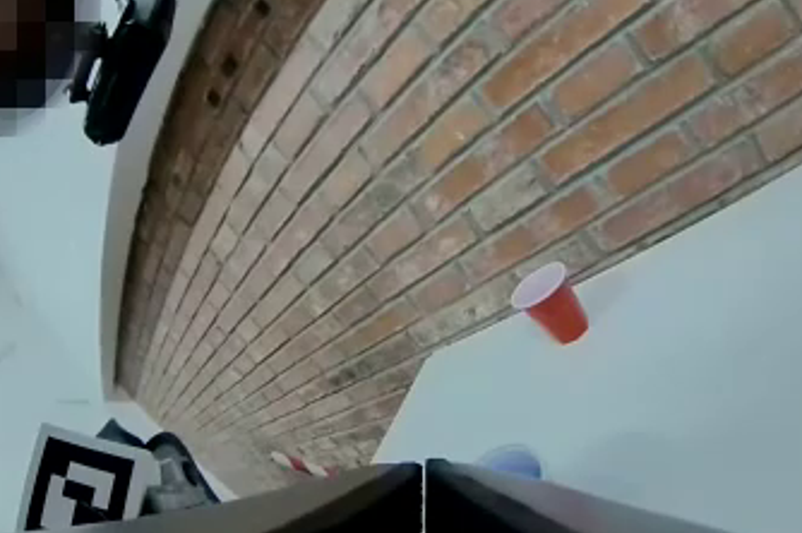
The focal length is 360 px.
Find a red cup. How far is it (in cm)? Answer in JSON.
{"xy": [546, 298], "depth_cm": 38.4}
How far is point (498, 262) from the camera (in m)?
0.553
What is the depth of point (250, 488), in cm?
184.6
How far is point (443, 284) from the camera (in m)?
0.613
